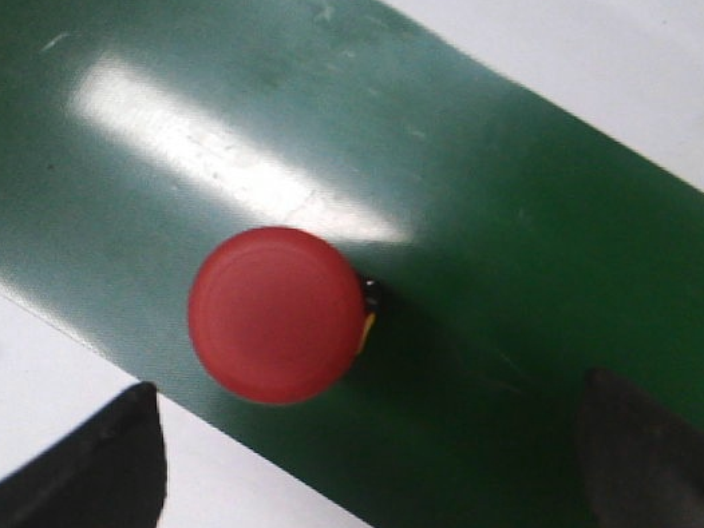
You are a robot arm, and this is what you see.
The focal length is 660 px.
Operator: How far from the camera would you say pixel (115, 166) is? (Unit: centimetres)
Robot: Looks like 21.5 centimetres.
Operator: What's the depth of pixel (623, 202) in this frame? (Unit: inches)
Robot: About 8.2 inches from the camera.
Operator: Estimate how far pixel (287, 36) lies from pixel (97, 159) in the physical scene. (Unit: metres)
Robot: roughly 0.073 metres
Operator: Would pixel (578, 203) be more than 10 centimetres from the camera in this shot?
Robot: Yes.
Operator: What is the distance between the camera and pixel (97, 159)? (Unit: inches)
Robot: Estimated at 8.5 inches.
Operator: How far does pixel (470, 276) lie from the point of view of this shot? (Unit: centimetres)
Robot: Approximately 21.0 centimetres.
